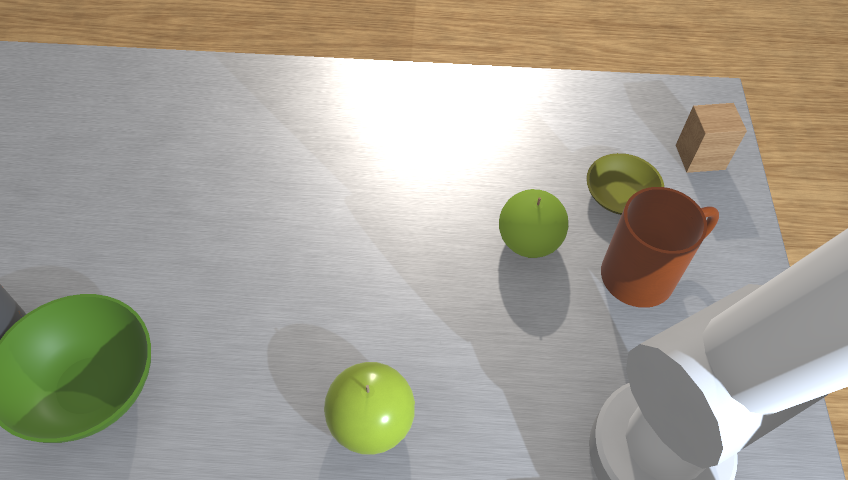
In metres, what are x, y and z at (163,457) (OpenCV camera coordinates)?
(-0.226, 0.189, 0.648)

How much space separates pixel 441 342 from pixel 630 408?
0.599 feet

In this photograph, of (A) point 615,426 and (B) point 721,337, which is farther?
(A) point 615,426

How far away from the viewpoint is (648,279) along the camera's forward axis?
698mm

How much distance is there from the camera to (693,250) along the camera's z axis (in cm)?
66.6

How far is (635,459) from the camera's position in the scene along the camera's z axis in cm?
61.7

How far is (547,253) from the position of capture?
74.2cm

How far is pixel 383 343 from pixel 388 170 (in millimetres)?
213

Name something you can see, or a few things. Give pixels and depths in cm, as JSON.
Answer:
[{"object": "mug", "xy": [663, 229], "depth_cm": 74.4}]

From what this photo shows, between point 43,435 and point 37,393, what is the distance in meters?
0.06

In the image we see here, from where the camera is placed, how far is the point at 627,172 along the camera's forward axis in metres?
0.83

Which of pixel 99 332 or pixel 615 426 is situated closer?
pixel 615 426

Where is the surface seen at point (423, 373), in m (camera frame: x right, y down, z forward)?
(0.000, 0.125, 0.697)

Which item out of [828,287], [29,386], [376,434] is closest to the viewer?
[828,287]

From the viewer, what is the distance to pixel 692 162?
824 mm

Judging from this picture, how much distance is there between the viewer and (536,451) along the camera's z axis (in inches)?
25.90

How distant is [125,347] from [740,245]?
2.047ft

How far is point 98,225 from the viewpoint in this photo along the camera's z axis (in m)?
0.78
